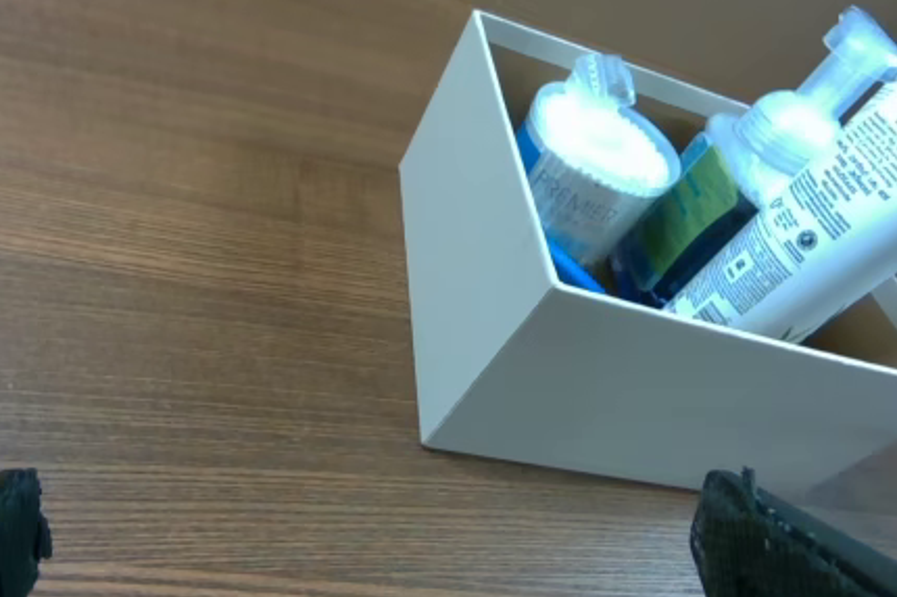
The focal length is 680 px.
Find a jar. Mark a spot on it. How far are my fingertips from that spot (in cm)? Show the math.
Where the fingertips would meet: at (367, 504), depth: about 9.5 cm
Jar: at (601, 159), depth: about 31.6 cm
Forward = object depth - fingertip depth = 31.6 - 9.5 = 22.1 cm
Right of the fingertips: about 10.7 cm
Down from the fingertips: about -8.3 cm
Distance = sqrt(forward^2 + right^2 + down^2) = sqrt(22.1^2 + 10.7^2 + (-8.3)^2) = 25.9 cm
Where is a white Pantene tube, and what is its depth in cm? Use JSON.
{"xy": [893, 151], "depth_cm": 24.4}
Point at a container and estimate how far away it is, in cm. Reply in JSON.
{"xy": [507, 305], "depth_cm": 22.7}
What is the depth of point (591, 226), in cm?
33.0
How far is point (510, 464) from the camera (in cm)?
28.4
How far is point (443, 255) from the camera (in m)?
0.296
